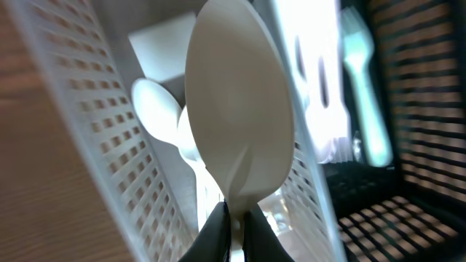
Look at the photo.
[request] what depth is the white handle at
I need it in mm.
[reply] approx. 236mm
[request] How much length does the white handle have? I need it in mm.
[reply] approx. 100mm
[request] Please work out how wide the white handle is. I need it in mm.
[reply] approx. 22mm
